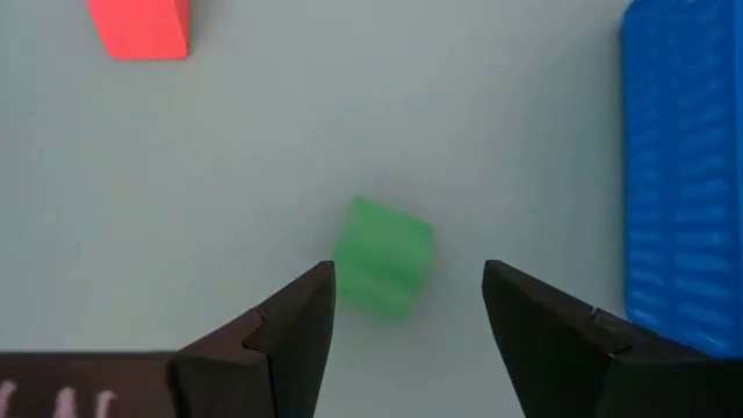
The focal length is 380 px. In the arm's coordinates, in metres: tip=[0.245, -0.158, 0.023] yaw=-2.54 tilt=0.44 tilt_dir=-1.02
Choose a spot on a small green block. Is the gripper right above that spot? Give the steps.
Small green block: at (383, 258)
Where the gripper would land: (399, 266)
Offset right in the image: about -0.006 m
Offset up in the image: about 0.003 m
Image right, in the arm's axes = (cos(yaw), sin(yaw)) = (cos(-2.54), sin(-2.54)) = (-0.824, -0.566)
Image up, in the arm's axes = (-sin(yaw), cos(yaw)) = (0.566, -0.824)
Move = offset right * image right + offset up * image up = -0.006 * (-0.824, -0.566) + 0.003 * (0.566, -0.824) = (0.007, 0.001) m
New position = tip + move = (0.245, -0.158) + (0.007, 0.001) = (0.252, -0.157) m
Length of the move = sqrt(0.007^2 + 0.001^2) = 0.007 m
Lined up (within 0.02 m)? 0.007 < 0.02, so yes
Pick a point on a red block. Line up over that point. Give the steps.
Red block: at (138, 27)
Where the gripper would land: (399, 266)
Offset right in the image: about -0.096 m
Offset up in the image: about 0.088 m
Image right, in the arm's axes = (cos(yaw), sin(yaw)) = (cos(-2.54), sin(-2.54)) = (-0.824, -0.566)
Image up, in the arm's axes = (-sin(yaw), cos(yaw)) = (0.566, -0.824)
Move = offset right * image right + offset up * image up = -0.096 * (-0.824, -0.566) + 0.088 * (0.566, -0.824) = (0.129, -0.018) m
New position = tip + move = (0.245, -0.158) + (0.129, -0.018) = (0.374, -0.176) m
Length of the move = sqrt(0.129^2 + (-0.018)^2) = 0.130 m
Already lined up (within 0.02 m)? 0.130 >= 0.02, so no
